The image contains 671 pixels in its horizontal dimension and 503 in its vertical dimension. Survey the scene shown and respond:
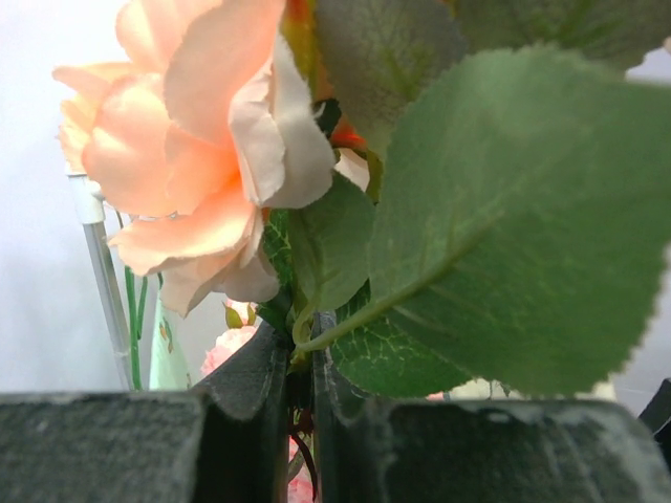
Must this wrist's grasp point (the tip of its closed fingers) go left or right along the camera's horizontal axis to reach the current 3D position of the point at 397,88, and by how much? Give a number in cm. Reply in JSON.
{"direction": "right", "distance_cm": 2.3}

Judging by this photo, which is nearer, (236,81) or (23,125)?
(236,81)

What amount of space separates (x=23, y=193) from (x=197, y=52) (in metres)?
0.595

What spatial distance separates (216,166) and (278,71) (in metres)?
0.020

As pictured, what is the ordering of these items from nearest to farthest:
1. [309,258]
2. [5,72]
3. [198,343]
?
[309,258] < [5,72] < [198,343]

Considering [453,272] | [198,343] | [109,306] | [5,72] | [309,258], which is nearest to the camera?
[453,272]

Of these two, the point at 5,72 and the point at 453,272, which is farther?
the point at 5,72

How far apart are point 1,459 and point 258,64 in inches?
2.64

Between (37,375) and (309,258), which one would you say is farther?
(37,375)

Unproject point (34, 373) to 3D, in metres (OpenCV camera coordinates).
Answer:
(-0.395, 0.160, 0.565)

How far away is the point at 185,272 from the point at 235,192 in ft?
0.059

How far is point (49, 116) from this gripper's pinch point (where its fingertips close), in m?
0.579

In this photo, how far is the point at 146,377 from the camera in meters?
0.524

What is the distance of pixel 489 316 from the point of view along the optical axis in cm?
6.5

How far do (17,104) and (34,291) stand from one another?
0.235m

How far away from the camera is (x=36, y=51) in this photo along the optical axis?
0.542m

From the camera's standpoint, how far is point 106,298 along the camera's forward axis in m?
0.471

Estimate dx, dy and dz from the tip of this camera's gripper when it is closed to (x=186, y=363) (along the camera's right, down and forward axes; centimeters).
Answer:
(-24.0, 16.9, 59.7)

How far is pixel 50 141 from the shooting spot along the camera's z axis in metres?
0.563

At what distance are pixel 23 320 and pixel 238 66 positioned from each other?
62.0cm

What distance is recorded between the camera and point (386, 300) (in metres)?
0.080

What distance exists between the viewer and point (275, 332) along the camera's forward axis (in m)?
0.110

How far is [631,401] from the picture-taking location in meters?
0.688

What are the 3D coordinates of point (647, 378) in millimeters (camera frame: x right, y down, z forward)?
(443, 182, 668)

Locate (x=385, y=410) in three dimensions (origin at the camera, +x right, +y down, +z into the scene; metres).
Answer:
(0.004, 0.012, 0.033)

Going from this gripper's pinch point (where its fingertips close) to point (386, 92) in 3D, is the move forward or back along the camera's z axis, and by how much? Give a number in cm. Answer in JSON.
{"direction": "back", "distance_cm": 6.4}

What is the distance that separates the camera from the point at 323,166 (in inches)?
3.27
